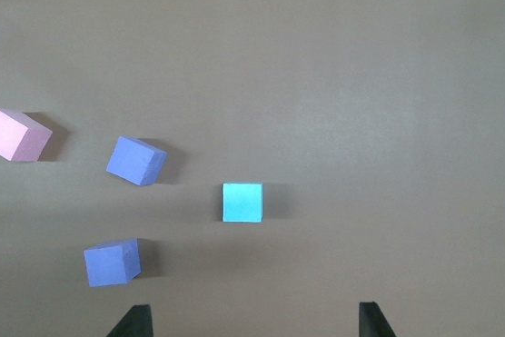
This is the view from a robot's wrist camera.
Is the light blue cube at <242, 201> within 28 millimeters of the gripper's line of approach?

no

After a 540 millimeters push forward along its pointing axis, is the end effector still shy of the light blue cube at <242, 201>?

no

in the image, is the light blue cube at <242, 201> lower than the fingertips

no

